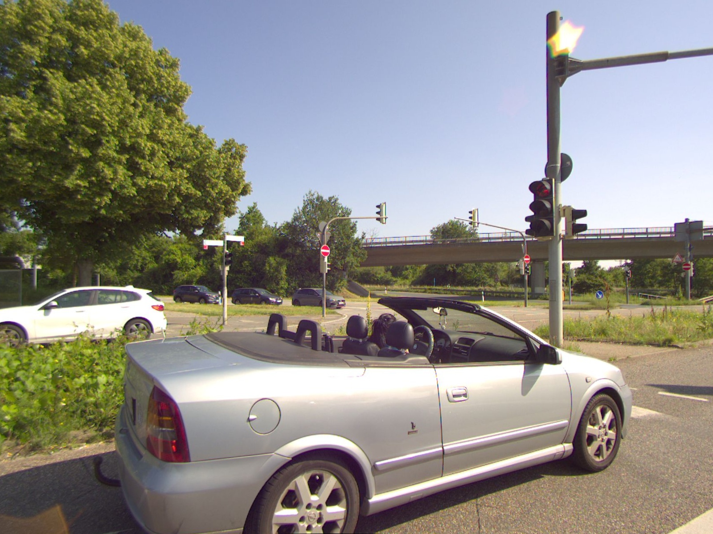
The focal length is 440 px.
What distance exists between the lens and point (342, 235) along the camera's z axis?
49513 millimetres

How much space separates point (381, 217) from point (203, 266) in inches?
1281

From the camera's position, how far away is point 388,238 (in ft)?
186

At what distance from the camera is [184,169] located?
19.4 m

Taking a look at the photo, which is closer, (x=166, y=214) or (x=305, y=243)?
(x=166, y=214)

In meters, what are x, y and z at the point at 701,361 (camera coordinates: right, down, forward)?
(6.02, 1.58, 8.01)

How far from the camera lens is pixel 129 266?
5795 cm

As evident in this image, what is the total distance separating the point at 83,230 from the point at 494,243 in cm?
4643

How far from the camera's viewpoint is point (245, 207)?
55.3 metres

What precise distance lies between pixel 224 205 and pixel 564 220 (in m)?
16.3

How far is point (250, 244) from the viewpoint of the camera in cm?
4899

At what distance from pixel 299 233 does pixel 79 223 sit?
32279 millimetres

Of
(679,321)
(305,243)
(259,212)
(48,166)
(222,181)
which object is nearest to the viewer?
(679,321)

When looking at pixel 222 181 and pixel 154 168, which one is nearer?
pixel 154 168

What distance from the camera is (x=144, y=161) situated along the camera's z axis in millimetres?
17546

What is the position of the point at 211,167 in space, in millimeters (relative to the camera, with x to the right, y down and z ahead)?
(-6900, -4499, 20414)

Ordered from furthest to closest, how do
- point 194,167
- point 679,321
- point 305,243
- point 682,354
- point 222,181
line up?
point 305,243 > point 222,181 > point 194,167 > point 679,321 > point 682,354

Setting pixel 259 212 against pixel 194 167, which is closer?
pixel 194 167

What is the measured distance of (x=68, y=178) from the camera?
15.6 m

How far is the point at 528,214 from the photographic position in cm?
941

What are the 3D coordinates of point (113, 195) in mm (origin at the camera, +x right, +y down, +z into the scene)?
(-10076, -2857, 17666)

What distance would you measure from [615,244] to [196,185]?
173 ft

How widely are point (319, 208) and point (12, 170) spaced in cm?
3554
